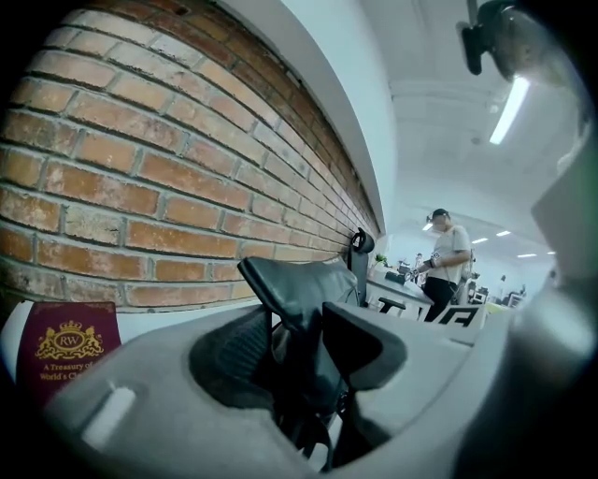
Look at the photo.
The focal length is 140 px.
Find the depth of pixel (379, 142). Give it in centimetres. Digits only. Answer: 70.2
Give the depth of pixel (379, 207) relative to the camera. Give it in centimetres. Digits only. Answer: 115.3
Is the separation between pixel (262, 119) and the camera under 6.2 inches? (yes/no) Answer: No
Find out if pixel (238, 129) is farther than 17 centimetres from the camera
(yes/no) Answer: Yes
